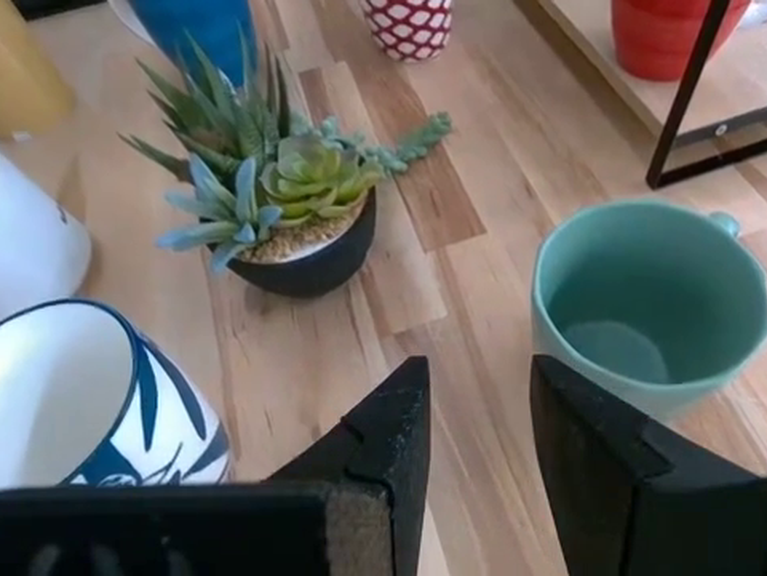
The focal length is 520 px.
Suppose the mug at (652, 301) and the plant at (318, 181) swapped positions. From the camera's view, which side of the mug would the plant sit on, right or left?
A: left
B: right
B: right
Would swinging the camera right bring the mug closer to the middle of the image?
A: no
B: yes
B: yes
